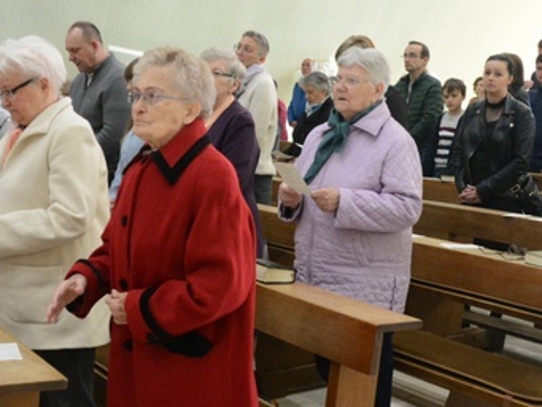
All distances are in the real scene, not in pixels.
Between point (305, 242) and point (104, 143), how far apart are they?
4.74 ft

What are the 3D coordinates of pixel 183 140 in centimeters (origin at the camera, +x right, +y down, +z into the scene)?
(-20, -14, 201)

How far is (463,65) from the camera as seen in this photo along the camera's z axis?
1332cm

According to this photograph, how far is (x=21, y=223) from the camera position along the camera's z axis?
98.4 inches

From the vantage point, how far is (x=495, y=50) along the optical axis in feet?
45.2

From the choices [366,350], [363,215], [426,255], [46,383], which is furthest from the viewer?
[426,255]

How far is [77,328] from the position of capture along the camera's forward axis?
264 cm

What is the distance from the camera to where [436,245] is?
3.72 metres

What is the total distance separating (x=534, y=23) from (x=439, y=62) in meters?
2.10

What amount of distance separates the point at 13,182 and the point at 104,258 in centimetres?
56

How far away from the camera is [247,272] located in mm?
1967

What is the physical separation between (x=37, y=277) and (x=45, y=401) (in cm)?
39

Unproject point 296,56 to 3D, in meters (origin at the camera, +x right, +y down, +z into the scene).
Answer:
(0.33, -1.91, 11.50)

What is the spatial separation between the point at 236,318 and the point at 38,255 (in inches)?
35.6

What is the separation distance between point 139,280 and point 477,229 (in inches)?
113

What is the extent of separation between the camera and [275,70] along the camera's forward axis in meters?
11.4

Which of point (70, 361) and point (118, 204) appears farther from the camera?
point (70, 361)

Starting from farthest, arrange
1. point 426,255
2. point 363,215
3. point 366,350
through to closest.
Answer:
point 426,255
point 363,215
point 366,350

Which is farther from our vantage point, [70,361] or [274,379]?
[274,379]

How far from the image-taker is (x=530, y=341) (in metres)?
5.02

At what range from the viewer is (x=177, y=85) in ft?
6.56

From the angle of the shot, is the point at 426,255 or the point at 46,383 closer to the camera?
the point at 46,383

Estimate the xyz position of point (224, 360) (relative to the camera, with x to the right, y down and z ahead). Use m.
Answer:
(-0.10, 0.35, 1.98)
